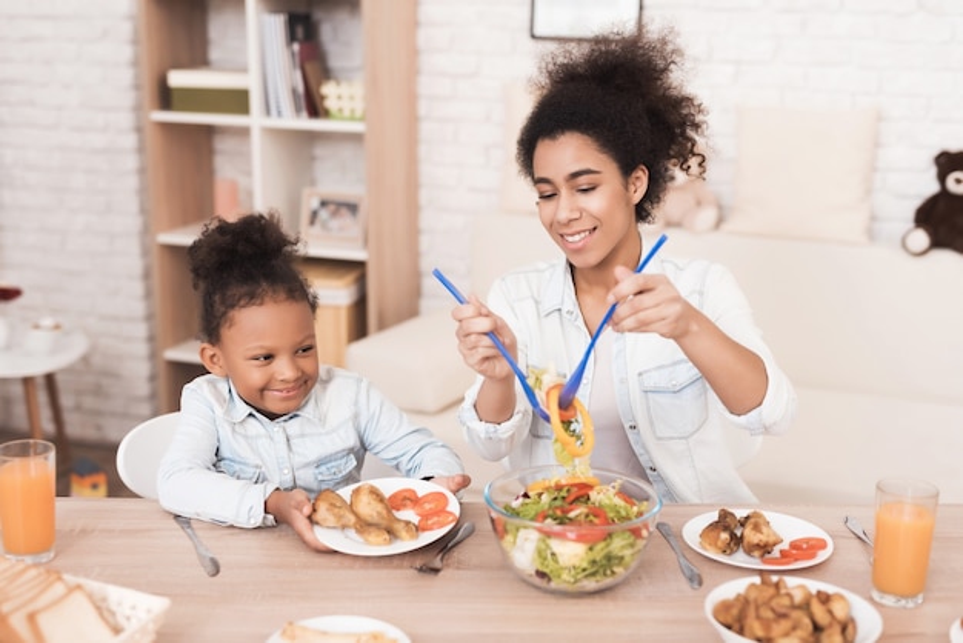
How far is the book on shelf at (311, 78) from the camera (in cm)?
358.8
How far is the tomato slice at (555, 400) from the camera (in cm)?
150.1
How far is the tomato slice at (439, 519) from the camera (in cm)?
147.6
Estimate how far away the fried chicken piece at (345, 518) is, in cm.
143.2
